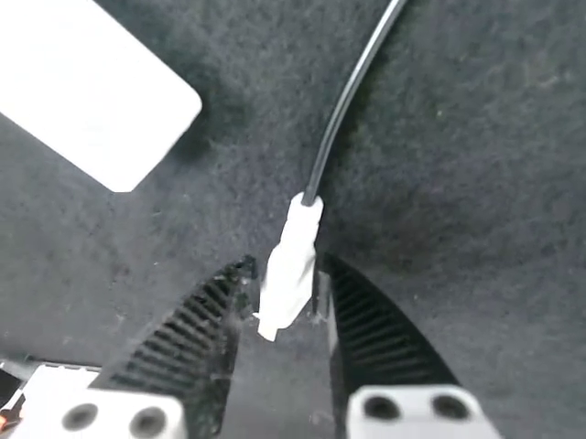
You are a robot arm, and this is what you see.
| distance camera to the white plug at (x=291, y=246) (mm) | 113 |
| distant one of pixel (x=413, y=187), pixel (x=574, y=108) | pixel (x=413, y=187) |
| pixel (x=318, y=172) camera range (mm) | 105 |
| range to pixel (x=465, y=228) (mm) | 112 |
